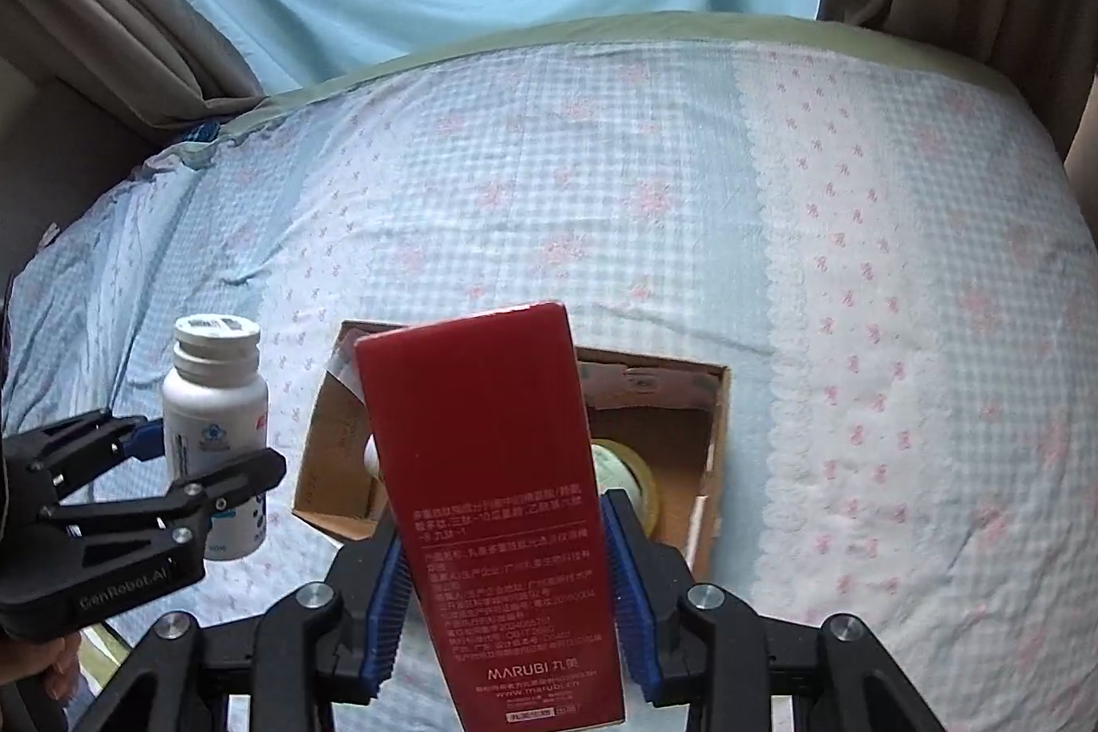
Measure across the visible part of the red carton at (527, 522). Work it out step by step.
Physical size: about 3.8 cm
Edges: (403, 545), (598, 509)
Apparent size = sqrt((598 - 403)^2 + (545 - 509)^2) = 198 px
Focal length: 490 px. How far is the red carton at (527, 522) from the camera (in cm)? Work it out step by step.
Distance = focal length * physical size / apparent size = 490 * 3.8 / 198 = 9.4 cm
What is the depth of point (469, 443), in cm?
8.7
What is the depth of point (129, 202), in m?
0.750
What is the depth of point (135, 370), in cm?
67.9
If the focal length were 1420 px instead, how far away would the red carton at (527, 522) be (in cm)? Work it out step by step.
Distance = focal length * physical size / apparent size = 1420 * 3.8 / 198 = 27.3 cm
